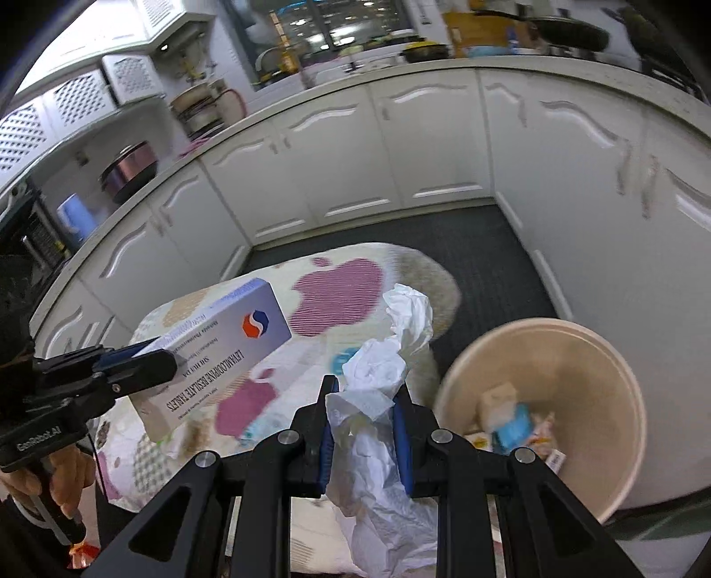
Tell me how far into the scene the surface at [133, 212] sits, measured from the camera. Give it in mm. It's roughly 741 millimetres from the lens.
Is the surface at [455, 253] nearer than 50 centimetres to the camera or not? No.
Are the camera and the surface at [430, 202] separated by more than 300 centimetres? No.
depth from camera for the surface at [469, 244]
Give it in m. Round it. 1.05 metres or so.
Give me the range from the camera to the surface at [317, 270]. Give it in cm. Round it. The depth is 37 centimetres.
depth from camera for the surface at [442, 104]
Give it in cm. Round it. I'd estimate 84 centimetres.
